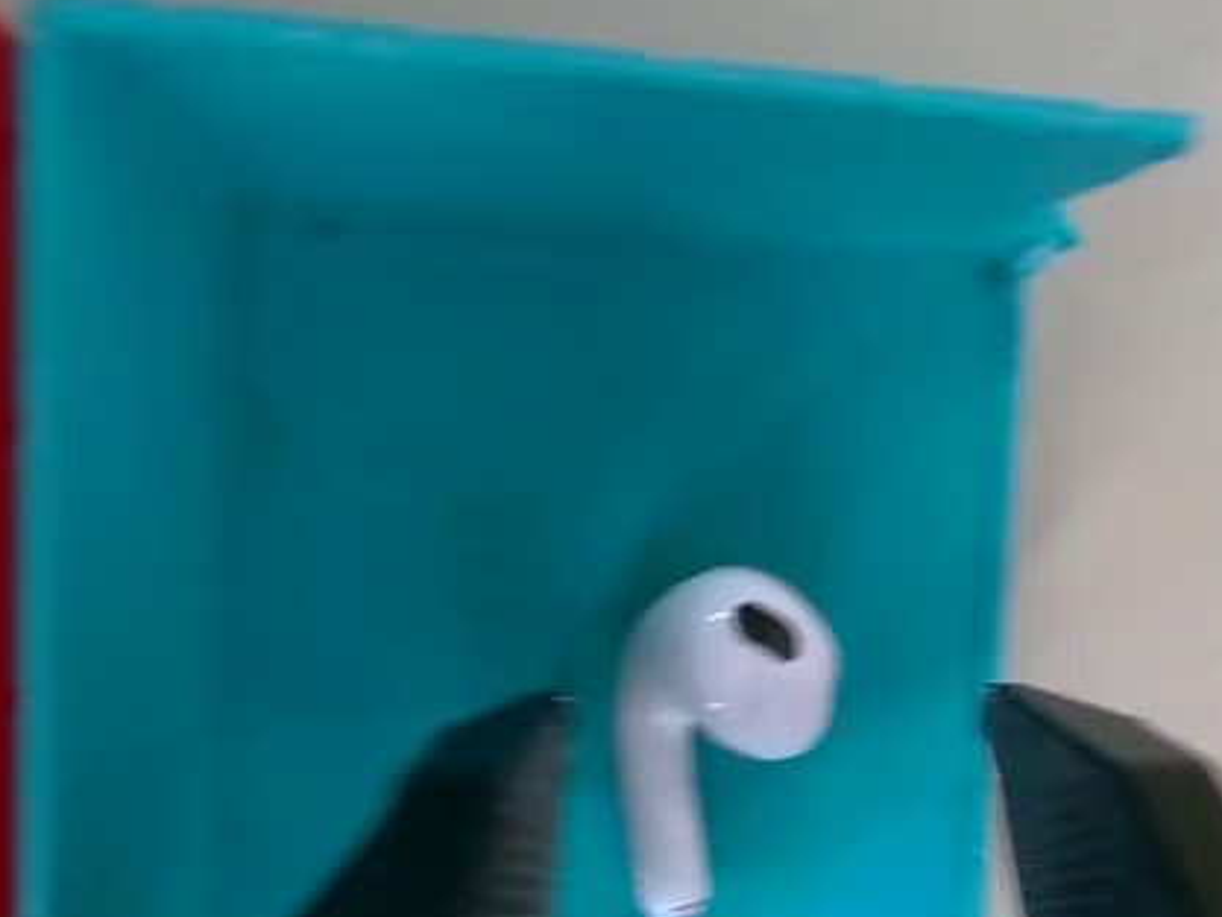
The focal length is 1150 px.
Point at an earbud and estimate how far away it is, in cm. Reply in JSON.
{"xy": [734, 663], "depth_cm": 9.9}
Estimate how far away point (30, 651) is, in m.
0.073
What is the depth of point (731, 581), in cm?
10.4
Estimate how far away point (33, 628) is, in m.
0.073
